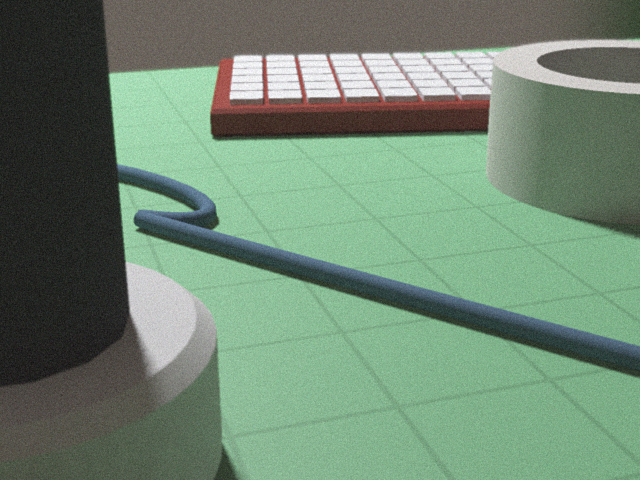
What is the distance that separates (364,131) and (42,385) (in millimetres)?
309

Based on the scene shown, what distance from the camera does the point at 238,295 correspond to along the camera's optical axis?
0.289 m

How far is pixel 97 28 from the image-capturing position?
0.555 ft

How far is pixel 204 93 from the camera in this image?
1.797 ft

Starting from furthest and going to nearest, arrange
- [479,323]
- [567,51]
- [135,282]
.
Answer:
1. [567,51]
2. [479,323]
3. [135,282]

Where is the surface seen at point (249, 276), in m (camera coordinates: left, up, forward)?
(0.023, -0.012, 0.303)

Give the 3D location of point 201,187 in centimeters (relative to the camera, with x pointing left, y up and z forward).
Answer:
(4.8, 2.1, 38.7)

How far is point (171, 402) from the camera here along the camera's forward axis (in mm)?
174

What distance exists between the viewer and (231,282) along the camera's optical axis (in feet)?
0.980

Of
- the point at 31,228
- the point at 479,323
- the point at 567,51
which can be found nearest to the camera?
the point at 31,228

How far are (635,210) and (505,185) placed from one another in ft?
0.175

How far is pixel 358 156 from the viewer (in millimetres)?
427

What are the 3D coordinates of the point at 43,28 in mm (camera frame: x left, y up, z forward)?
(45, 35, 155)

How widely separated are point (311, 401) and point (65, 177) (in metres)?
0.094

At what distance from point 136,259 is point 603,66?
22.6 centimetres

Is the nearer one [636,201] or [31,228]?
[31,228]

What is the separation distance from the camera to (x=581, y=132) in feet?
1.118

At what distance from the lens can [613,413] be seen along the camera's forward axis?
0.226 meters

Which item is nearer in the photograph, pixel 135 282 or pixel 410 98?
pixel 135 282

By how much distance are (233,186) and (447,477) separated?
0.209 metres

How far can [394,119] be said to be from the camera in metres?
0.460

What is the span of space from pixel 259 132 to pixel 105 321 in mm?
284
